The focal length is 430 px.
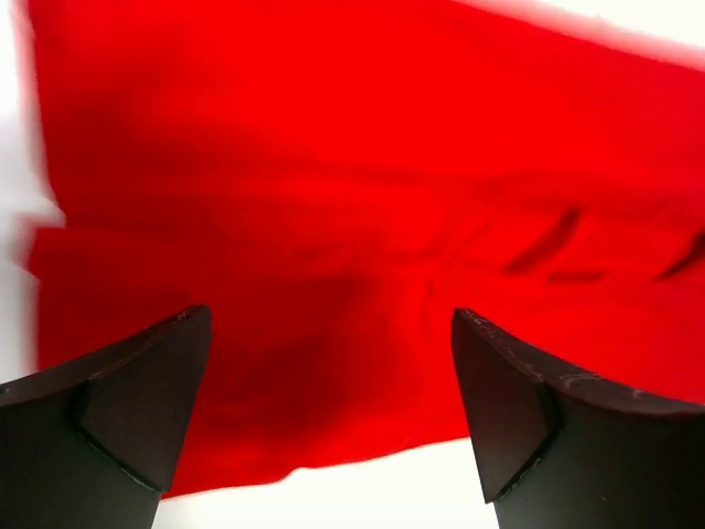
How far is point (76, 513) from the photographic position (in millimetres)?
81

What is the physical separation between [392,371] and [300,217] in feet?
0.333

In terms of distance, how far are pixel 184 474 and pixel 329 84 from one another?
18.9 cm

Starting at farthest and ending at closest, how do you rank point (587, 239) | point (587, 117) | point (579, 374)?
point (587, 239), point (587, 117), point (579, 374)

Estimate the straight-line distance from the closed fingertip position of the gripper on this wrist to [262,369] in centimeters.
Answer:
7.2

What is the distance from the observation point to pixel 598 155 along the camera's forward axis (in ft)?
0.786

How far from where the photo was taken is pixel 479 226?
0.228m

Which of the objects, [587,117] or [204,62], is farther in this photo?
[587,117]

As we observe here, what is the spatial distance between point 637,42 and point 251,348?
0.843ft

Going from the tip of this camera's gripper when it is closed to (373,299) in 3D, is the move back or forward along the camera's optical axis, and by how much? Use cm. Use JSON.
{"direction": "forward", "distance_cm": 6.7}

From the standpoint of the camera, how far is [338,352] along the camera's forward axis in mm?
218

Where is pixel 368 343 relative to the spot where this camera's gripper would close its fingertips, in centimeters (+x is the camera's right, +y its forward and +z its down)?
(1.8, 7.4, 2.2)

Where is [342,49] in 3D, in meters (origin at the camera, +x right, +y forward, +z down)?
(-0.001, 0.171, -0.088)

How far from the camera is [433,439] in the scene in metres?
0.263

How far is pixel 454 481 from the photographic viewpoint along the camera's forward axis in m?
0.285

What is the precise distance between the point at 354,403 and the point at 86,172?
0.164m

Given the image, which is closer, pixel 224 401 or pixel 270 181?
pixel 270 181

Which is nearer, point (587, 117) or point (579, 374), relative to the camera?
point (579, 374)

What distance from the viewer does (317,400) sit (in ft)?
0.728

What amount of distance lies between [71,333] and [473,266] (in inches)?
7.52

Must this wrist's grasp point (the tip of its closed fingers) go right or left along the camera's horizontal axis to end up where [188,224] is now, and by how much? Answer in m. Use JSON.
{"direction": "left", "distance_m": 0.057}

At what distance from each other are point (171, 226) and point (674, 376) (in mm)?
400

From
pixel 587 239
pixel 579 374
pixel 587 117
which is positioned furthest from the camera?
pixel 587 239

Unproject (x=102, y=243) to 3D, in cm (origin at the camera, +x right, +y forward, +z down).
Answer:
(-9.1, 16.2, -1.0)

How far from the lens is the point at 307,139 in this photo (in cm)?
18.0

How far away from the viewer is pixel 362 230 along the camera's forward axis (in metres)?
0.204

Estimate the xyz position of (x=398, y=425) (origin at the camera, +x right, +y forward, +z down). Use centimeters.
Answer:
(3.1, 24.9, 9.1)
